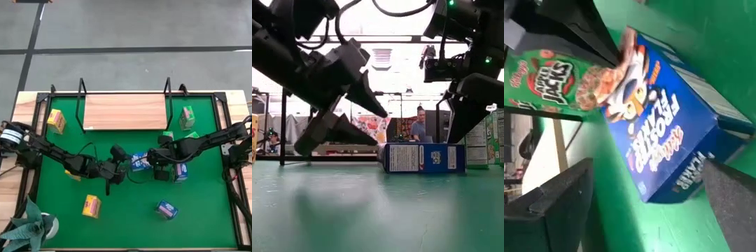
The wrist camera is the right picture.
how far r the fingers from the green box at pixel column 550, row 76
152 mm
